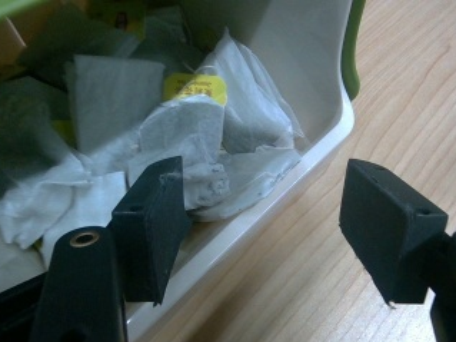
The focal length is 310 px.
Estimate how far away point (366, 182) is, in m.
0.09
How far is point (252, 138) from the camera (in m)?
0.13
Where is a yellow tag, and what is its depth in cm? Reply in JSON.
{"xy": [183, 85], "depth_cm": 13.1}
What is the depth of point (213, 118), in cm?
12.3
